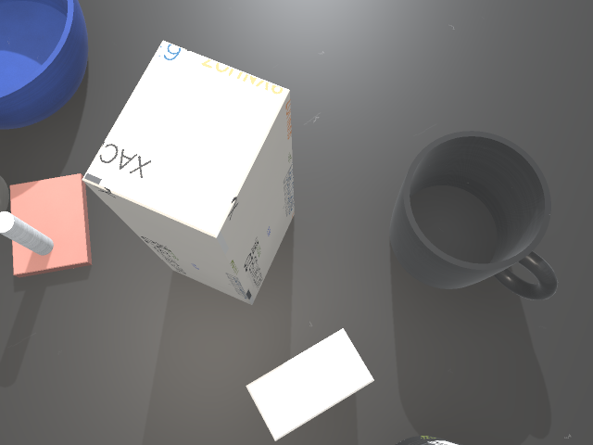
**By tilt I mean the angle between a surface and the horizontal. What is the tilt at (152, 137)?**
0°.

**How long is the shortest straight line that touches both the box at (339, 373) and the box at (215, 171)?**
1.9 inches.

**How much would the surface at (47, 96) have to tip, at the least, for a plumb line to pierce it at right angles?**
83°.

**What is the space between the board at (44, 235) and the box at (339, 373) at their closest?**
5.5 inches.

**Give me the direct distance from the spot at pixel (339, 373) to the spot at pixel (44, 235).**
8.5 inches.

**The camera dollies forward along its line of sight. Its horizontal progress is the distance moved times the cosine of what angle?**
73°.

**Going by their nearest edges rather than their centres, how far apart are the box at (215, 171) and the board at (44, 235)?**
2.1 inches.

